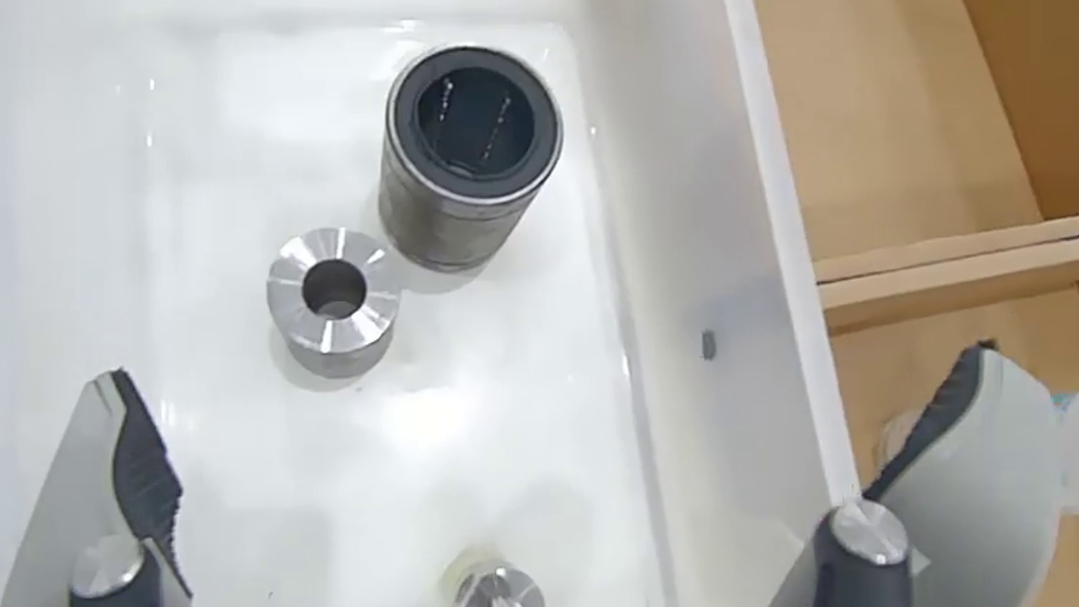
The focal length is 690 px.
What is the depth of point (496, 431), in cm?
25.0
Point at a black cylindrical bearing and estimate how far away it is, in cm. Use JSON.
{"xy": [475, 131], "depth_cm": 22.8}
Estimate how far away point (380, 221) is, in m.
0.26
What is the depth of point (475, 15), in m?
0.28
